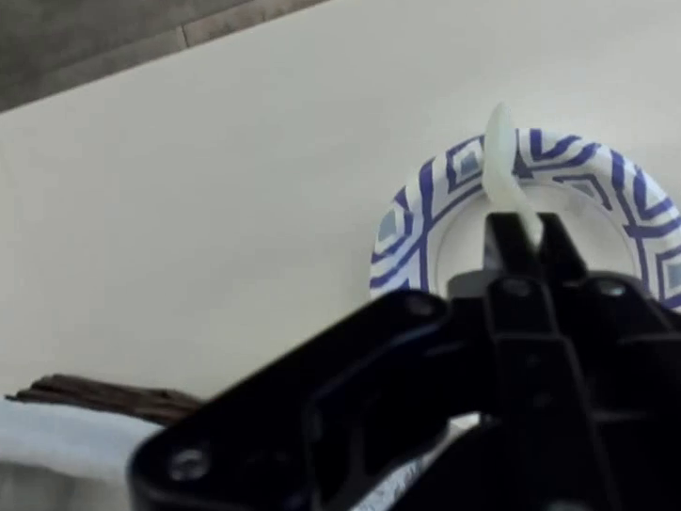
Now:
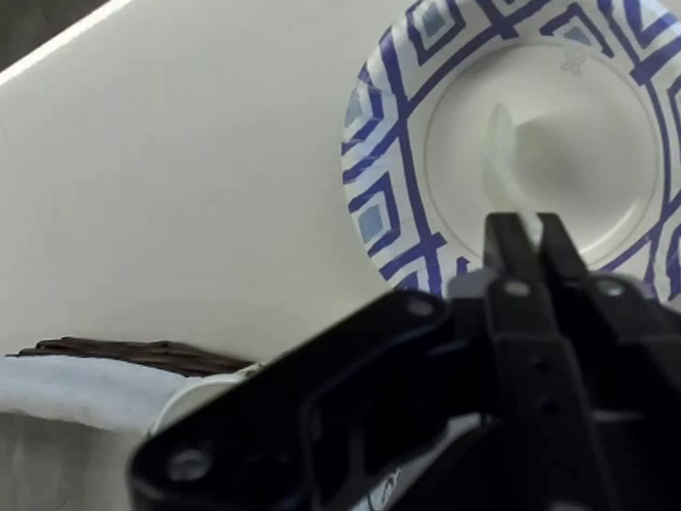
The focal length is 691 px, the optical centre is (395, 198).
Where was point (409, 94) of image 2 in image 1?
[434, 214]
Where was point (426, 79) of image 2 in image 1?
[449, 202]
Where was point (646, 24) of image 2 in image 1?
[649, 205]
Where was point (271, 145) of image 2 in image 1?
[291, 229]
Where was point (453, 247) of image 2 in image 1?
hidden
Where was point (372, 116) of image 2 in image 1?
[403, 233]
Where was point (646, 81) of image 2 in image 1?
[637, 238]
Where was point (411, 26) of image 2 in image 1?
[450, 167]
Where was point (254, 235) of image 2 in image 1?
[265, 306]
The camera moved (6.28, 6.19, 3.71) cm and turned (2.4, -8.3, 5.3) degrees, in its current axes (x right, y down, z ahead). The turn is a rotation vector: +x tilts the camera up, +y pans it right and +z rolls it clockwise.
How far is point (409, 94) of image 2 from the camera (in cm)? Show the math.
Match in image 1: (434, 214)
Lens distortion: small
With the camera's turn undone = (434, 214) rotated by (-2.4, 8.3, -5.3) degrees = (539, 235)
Disparity in y = 235 - 94 = 141 px
Pixels from centre = 235 - 198 = 37 px
Depth = (focal length * move down - pixels from centre * move ahead) / disparity = (691 * 6.19 - 37 * 3.71) / 141 = (4277.29 - 137.27) / 141 = 4140.02 / 141 = 29.4 cm
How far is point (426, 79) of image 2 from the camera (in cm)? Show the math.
Match in image 1: (449, 202)
Lens distortion: small
With the camera's turn undone = (449, 202) rotated by (-2.4, 8.3, -5.3) degrees = (553, 222)
Disparity in y = 222 - 79 = 143 px
Pixels from centre = 222 - 198 = 24 px
Depth = (focal length * move down - pixels from centre * move ahead) / disparity = (691 * 6.19 - 24 * 3.71) / 143 = (4277.29 - 89.04) / 143 = 4188.25 / 143 = 29.3 cm
